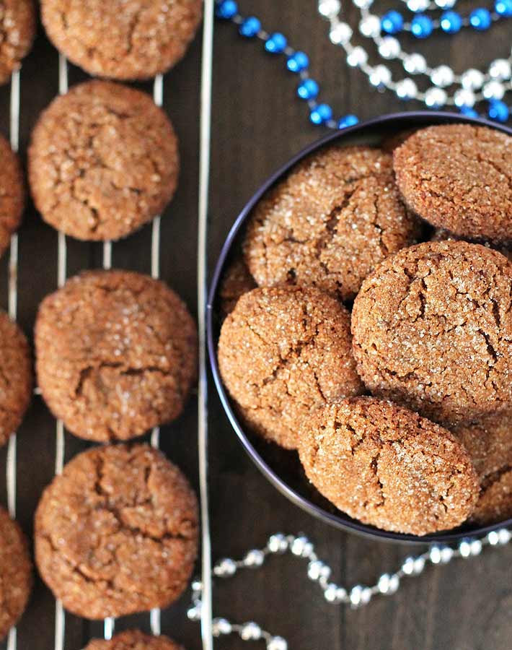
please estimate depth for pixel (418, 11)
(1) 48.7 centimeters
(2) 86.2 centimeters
1
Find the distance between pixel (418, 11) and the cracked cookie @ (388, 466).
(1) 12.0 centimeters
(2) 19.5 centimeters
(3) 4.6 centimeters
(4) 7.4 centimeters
2
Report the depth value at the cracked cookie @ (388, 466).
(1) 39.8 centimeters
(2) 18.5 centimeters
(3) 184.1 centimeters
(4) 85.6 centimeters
1
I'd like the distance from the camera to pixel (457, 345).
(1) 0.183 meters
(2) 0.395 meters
2
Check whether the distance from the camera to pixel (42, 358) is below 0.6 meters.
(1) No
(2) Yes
2
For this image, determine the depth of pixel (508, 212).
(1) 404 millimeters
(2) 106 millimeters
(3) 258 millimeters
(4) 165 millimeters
1
